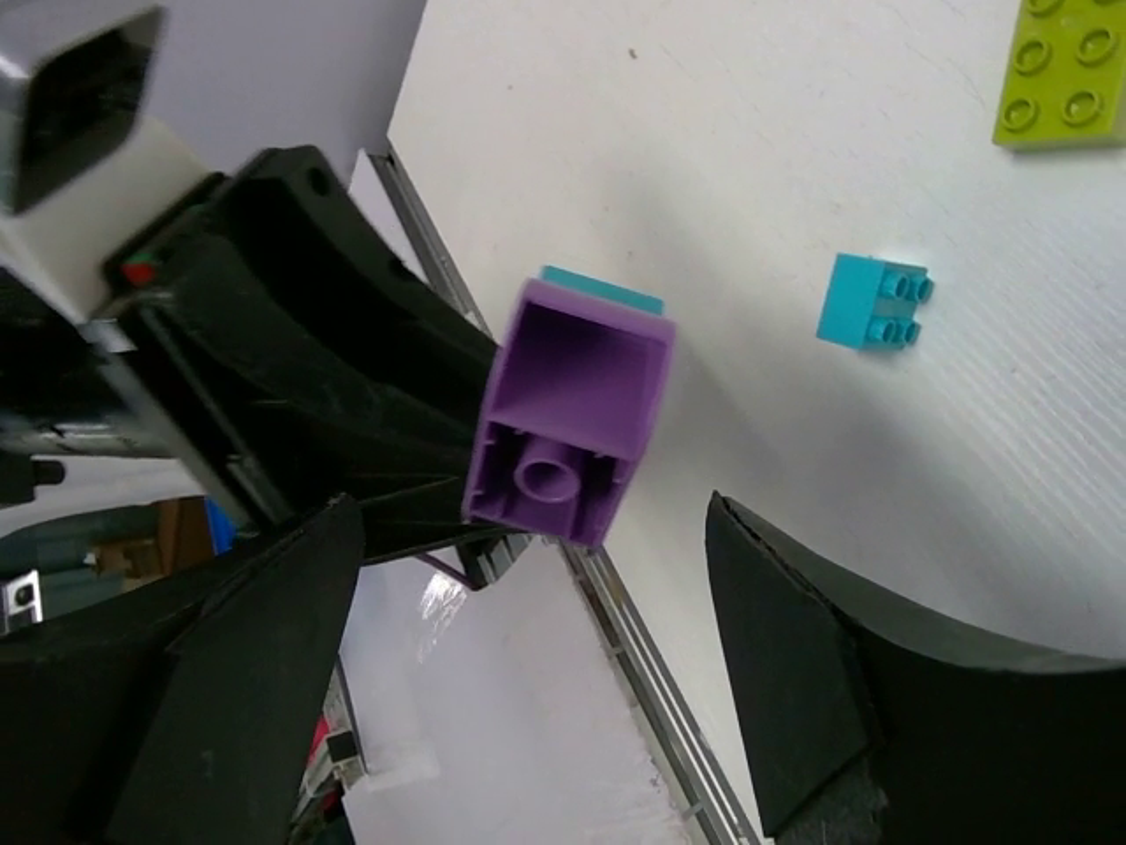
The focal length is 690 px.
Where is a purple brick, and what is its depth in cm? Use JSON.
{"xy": [570, 416], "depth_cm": 13.4}
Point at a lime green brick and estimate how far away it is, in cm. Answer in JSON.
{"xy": [1067, 73], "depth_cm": 19.8}
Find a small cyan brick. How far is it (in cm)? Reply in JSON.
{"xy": [877, 303], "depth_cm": 24.0}
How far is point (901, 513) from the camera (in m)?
0.27
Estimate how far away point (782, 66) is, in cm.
29.6
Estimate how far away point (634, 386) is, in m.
0.14
